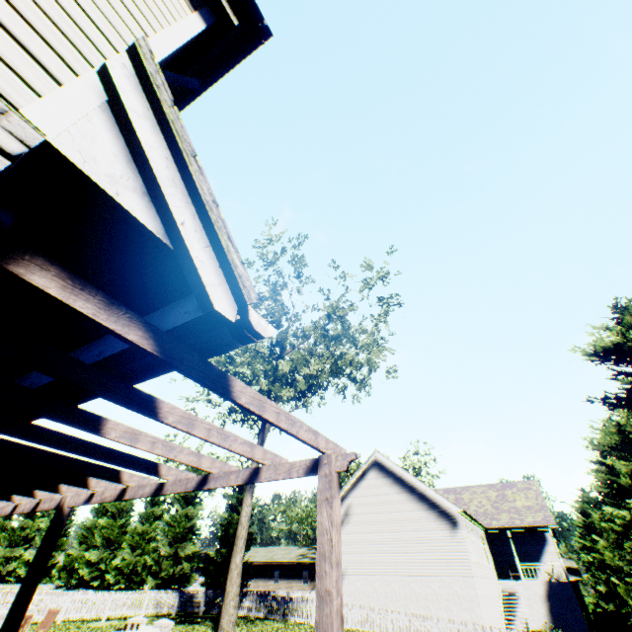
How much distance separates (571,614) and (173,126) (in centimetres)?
3572

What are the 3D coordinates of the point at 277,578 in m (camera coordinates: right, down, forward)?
(-5.97, 41.17, 49.62)

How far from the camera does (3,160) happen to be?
121 centimetres

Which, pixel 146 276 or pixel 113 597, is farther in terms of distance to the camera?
pixel 113 597

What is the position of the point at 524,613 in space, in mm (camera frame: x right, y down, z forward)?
(14117, 20125, 21359)

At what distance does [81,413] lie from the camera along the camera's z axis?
111 inches

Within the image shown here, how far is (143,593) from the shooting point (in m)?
21.5

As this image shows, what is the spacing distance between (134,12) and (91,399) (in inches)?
119

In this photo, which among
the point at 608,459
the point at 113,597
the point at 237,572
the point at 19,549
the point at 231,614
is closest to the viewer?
the point at 608,459

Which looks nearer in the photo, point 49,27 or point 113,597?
point 49,27

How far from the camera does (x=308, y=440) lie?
2.96 metres

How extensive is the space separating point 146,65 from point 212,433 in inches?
112

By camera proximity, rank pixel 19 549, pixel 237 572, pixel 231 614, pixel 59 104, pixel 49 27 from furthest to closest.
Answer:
pixel 19 549, pixel 237 572, pixel 231 614, pixel 49 27, pixel 59 104

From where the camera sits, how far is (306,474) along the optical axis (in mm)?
3225

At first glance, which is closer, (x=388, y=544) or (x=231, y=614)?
(x=231, y=614)

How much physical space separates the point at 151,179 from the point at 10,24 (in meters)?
0.78

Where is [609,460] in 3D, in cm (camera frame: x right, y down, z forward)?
(1288, 634, 1385)

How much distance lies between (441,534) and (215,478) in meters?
22.9

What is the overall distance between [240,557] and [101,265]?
19885 mm

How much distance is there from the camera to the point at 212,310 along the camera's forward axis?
184cm

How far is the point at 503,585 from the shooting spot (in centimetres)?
2492

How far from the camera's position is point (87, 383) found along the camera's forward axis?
2207 millimetres

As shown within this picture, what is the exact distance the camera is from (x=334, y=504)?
9.52 ft
